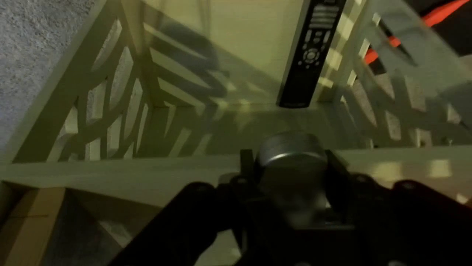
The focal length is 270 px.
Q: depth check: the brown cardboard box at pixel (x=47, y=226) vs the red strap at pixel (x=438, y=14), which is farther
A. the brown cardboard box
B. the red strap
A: B.
